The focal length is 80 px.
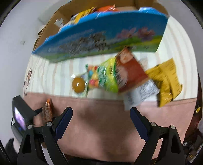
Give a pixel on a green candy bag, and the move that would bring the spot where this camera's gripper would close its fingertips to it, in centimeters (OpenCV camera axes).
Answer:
(106, 77), offset (1.0, -5.2, 1.0)

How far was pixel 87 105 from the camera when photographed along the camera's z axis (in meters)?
0.180

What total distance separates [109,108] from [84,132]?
3.94 inches

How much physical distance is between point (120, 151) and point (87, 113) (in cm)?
13.4

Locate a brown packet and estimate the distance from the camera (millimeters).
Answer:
(129, 73), 122 millimeters

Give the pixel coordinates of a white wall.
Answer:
[15,38]

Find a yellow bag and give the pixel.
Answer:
[165,78]

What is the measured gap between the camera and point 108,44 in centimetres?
13.8

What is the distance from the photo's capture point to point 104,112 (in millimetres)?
165

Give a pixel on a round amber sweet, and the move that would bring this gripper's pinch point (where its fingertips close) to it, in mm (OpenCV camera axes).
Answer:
(78, 83), offset (-50, -42, 38)

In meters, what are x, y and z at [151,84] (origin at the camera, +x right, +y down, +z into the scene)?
(0.093, -0.004, 0.124)

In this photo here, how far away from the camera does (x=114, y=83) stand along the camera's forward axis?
0.440 feet

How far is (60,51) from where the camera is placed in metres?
0.163

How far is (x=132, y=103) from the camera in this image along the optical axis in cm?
13.8

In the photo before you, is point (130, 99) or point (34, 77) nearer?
point (130, 99)

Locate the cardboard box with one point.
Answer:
[101,38]

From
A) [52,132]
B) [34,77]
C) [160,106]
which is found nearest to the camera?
[52,132]

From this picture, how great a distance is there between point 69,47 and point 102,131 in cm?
20.6

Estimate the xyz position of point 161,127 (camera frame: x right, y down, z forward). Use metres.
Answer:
(0.066, 0.045, 0.056)

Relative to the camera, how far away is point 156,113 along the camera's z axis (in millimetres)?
122

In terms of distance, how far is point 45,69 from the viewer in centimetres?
24.1

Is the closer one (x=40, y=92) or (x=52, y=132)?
(x=52, y=132)

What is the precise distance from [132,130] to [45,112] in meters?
0.255
